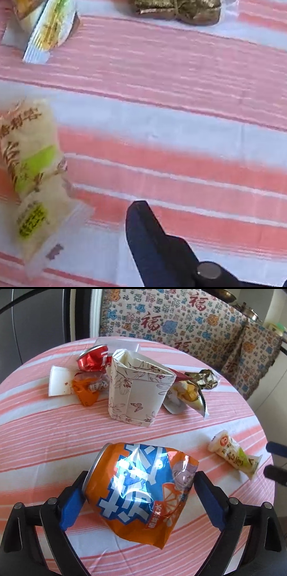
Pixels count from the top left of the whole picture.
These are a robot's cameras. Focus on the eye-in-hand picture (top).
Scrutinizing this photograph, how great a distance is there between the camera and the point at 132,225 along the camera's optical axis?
0.12m

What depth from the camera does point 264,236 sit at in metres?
0.16

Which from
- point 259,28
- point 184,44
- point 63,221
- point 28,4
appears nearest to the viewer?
point 63,221

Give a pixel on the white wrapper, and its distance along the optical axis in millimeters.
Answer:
(32, 170), 146 millimeters

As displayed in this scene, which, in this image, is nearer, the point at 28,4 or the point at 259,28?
the point at 28,4

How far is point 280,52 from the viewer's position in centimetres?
24.9

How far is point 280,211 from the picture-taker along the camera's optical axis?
17.2cm

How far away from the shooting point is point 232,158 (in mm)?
188

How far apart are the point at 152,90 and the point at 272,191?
0.320ft

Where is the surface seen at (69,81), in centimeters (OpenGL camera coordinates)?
(-4.7, 4.0, -20.6)

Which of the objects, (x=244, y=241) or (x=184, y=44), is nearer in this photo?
(x=244, y=241)

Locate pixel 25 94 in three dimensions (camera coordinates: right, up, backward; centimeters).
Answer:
(-7.4, 3.1, -19.7)

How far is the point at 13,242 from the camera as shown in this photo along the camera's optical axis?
0.477 feet

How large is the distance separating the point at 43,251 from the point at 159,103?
11.4cm

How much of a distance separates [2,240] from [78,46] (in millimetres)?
145

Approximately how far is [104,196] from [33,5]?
0.12m

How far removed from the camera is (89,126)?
18.9 centimetres

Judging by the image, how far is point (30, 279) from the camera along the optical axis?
137 millimetres
